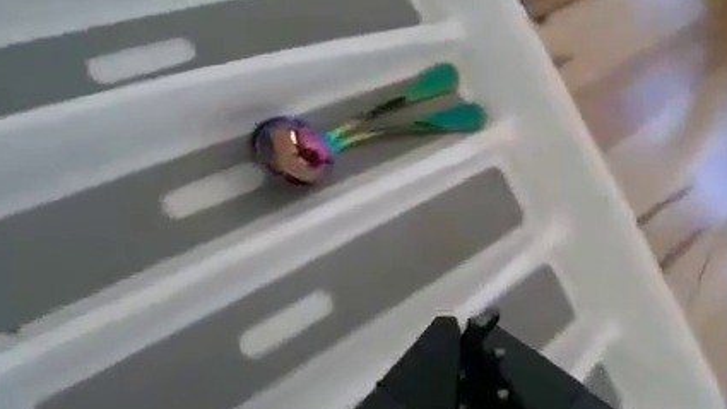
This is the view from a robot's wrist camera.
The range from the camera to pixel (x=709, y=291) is 36 cm.
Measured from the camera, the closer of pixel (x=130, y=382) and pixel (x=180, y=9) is pixel (x=130, y=382).
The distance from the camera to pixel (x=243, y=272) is 22 cm.
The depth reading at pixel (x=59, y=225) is 20 cm.
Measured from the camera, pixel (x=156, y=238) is 22 cm away.
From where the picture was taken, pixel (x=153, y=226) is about 22 cm away.
